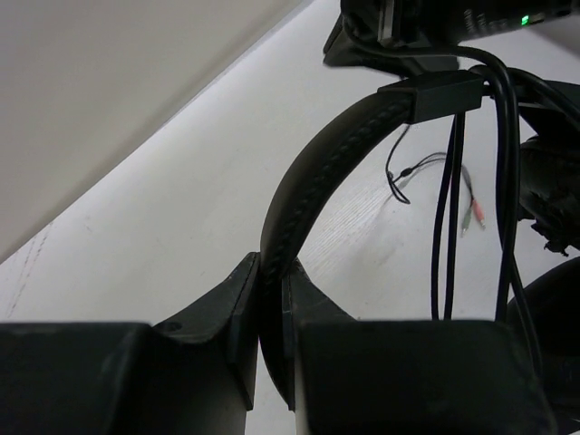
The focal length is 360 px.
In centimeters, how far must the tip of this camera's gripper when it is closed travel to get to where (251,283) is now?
4.4

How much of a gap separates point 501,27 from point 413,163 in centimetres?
42.0

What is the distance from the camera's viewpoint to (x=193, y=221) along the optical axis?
0.595 meters

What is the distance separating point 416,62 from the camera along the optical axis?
0.202m

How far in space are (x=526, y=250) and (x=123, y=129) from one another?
0.681 m

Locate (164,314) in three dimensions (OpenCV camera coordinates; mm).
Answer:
(-201, 144, 555)

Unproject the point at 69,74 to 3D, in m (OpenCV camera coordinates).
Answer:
(-0.313, -0.208, 0.492)

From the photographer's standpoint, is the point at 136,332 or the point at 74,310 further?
the point at 74,310

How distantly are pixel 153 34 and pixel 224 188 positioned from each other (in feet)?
0.850

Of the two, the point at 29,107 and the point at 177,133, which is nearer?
the point at 29,107

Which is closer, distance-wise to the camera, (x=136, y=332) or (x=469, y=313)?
(x=136, y=332)

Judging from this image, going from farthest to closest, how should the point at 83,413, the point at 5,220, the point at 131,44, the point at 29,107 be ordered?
the point at 5,220 > the point at 131,44 > the point at 29,107 > the point at 83,413

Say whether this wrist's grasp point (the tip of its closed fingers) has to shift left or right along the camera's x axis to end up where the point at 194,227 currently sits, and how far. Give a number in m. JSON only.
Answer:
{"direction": "left", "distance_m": 0.158}

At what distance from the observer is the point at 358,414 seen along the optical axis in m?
0.029

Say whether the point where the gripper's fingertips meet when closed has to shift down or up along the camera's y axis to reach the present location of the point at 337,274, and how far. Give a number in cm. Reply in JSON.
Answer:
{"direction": "down", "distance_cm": 6.2}

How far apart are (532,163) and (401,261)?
39.9cm

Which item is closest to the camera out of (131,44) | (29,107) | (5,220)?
(29,107)

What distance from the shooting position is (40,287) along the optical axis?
1.951 ft

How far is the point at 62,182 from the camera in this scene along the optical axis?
603 millimetres

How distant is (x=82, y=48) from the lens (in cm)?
48.2

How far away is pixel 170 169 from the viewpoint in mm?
630

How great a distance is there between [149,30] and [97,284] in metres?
0.411

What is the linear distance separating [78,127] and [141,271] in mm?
250

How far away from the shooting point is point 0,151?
0.496 meters

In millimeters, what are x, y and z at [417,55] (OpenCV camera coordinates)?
(61, -82, 172)

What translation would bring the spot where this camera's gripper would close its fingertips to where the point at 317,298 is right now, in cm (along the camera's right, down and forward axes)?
(1.3, 0.4, -5.5)

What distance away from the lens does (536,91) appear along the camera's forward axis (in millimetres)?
124
